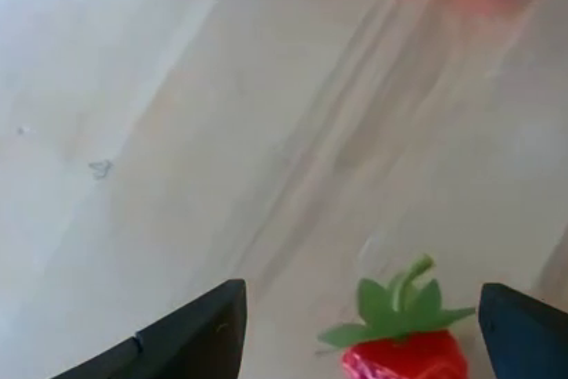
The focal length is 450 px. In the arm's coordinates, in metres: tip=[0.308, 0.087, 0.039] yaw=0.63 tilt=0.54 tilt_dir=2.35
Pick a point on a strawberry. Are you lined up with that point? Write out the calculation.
Strawberry: at (402, 374)
Going straight down, the gripper lands at: (365, 310)
Error right in the picture ≈ 0.009 m
Error up in the picture ≈ -0.015 m
Picture right, in the arm's axes = (cos(yaw), sin(yaw)) = (cos(0.63), sin(0.63)) = (0.808, 0.589)
Picture up, in the arm's axes = (-sin(yaw), cos(yaw)) = (-0.589, 0.808)
Move = error right × picture right + error up × picture up = 0.009 × (0.808, 0.589) + (-0.015) × (-0.589, 0.808) = (0.016, -0.007) m
Goal = tip + move = (0.308, 0.087) + (0.016, -0.007) = (0.324, 0.080) m
Distance to move = √(0.016² + (-0.007)²) = 0.017 m
Lined up (within 0.02 m)? 0.017 < 0.02, so yes
